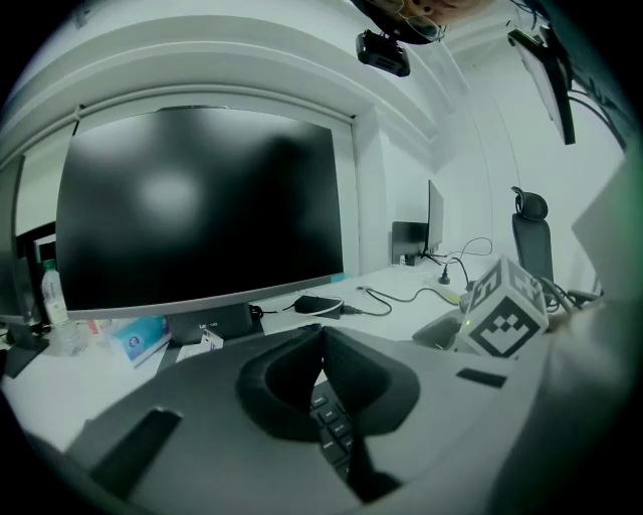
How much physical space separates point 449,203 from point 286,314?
1760 millimetres

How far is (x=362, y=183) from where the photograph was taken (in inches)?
35.74

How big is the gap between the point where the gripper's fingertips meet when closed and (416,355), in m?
0.067

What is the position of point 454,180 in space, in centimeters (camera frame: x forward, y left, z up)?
(113.7, -133.2, 75.0)

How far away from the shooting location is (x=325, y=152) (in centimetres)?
26.1

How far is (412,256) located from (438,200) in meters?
0.436

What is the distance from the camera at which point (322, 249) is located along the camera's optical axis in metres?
0.269

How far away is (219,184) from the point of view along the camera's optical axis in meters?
0.178

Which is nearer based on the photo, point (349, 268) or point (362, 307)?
point (362, 307)

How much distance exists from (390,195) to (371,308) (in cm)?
69.8

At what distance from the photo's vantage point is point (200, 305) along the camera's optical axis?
175 millimetres

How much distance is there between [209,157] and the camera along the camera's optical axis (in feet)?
0.543

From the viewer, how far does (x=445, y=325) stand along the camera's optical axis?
184 millimetres

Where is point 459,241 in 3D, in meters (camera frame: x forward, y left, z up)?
(1.186, -1.358, 0.133)

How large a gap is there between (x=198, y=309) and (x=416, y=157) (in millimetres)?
1609

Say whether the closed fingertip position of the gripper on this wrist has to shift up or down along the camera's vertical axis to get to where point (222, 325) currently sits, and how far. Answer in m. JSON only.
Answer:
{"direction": "down", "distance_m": 0.084}

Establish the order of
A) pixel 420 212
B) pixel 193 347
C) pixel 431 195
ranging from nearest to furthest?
pixel 193 347 < pixel 431 195 < pixel 420 212

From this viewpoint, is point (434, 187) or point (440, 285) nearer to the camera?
point (440, 285)

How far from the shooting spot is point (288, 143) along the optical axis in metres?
0.224

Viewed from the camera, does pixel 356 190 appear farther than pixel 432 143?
No

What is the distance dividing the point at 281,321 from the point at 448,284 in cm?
53.5

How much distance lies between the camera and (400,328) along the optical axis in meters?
0.293

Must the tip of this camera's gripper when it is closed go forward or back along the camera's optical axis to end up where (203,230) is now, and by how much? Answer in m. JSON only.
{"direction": "forward", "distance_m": 0.064}

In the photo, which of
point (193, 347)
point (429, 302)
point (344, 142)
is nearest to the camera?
point (193, 347)

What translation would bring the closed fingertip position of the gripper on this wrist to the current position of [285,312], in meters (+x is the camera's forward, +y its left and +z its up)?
(0.277, 0.103, -0.099)

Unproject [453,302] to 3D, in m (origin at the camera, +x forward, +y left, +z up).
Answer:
(0.350, -0.386, -0.137)

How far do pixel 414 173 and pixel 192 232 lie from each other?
4.641ft
